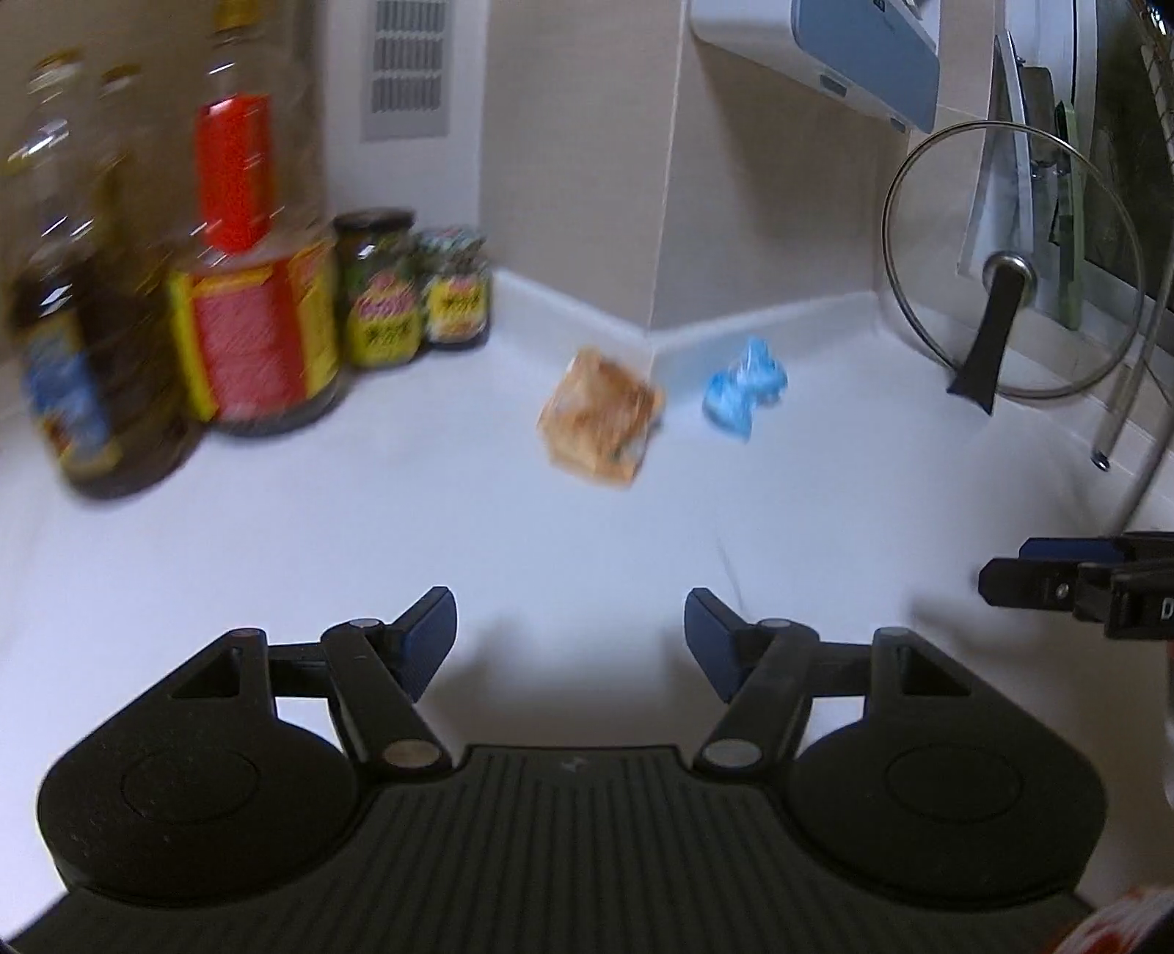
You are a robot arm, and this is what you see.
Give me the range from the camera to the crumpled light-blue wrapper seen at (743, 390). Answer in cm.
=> I'd say 37.7 centimetres.
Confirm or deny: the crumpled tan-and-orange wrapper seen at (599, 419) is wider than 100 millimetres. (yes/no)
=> No.
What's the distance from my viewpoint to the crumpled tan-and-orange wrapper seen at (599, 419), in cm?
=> Estimated at 30.9 centimetres.
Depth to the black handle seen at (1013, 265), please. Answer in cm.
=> I'd estimate 38.4 centimetres.
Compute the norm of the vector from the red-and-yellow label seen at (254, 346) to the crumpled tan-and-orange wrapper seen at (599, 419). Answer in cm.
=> I'd say 21.6 centimetres.
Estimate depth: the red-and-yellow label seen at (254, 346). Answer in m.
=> That's 0.288 metres.
